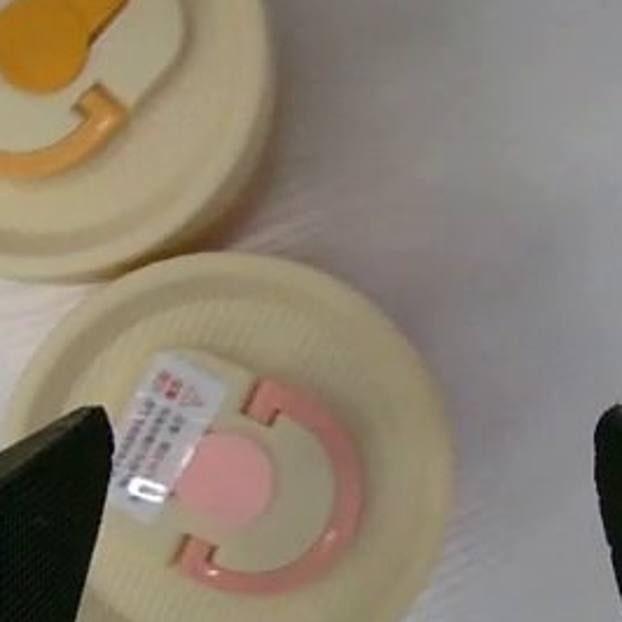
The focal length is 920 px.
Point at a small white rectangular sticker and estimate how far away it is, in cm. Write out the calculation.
Pixel: (174, 408)
Edges: (119, 505), (195, 368)
Size in the image = √((195 - 119)² + (505 - 368)²) = 157 px
Physical size ≈ 3.9 cm
Depth = focal length × physical size / size in the image = 920 × 3.9 / 157 = 22.9 cm
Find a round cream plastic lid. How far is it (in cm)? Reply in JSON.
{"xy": [38, 45], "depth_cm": 22.6}
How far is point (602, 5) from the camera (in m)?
0.299
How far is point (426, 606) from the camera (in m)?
0.303
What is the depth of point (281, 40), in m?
0.294
